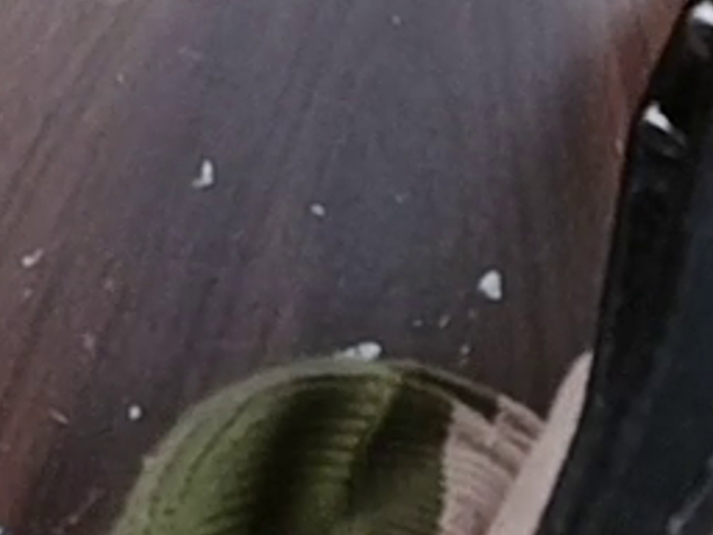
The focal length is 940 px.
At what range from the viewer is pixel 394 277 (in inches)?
6.15

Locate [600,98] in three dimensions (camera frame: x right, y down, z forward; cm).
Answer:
(5.8, -4.2, 22.2)

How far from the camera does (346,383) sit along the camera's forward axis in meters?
0.110

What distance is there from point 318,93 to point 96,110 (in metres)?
0.045

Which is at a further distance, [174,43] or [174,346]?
[174,43]

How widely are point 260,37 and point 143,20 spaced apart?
0.024 meters

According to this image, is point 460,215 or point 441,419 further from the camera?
point 460,215

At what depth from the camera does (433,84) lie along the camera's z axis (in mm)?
198

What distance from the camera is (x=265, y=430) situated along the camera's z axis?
0.340ft

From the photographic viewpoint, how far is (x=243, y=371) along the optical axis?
0.437ft

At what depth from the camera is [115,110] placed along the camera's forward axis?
0.524 ft

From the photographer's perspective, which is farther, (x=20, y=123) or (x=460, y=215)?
(x=460, y=215)

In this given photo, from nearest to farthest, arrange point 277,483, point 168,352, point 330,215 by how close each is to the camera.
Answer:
point 277,483
point 168,352
point 330,215

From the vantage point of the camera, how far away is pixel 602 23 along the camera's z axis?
25.1 centimetres

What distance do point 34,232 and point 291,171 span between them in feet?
0.155

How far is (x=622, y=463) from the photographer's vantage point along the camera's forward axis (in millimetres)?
61

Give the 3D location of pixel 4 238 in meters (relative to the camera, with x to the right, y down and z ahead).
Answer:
(-0.053, -0.005, 0.134)

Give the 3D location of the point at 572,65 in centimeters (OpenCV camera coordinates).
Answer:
(5.2, -5.1, 22.7)

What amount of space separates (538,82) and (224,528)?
15.0 cm

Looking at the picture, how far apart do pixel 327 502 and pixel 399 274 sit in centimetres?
5.7

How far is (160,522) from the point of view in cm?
9.1

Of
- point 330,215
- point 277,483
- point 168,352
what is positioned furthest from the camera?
point 330,215

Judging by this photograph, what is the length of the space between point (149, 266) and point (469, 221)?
0.062 m
